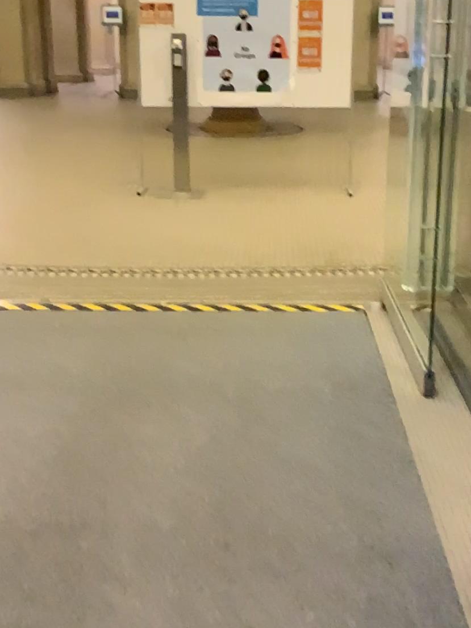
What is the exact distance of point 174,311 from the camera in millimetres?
4612

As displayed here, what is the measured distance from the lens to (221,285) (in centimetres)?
494

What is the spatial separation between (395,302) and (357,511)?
2.09 m

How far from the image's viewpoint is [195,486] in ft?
9.39

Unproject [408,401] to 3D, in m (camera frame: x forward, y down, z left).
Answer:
(3.50, 0.33, -0.67)

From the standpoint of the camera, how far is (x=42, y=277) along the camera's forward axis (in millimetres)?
5001

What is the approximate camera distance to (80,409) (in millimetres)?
3447

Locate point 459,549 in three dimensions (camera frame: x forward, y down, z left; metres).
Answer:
(2.52, 0.65, -0.62)

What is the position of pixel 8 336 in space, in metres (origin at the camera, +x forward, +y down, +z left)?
(4.24, 0.10, 1.05)

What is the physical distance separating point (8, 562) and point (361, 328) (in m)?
2.33

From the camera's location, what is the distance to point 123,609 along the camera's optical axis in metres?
2.28

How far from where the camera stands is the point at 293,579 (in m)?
2.38

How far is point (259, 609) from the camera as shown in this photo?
2.27 metres

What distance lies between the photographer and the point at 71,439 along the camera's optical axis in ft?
10.5
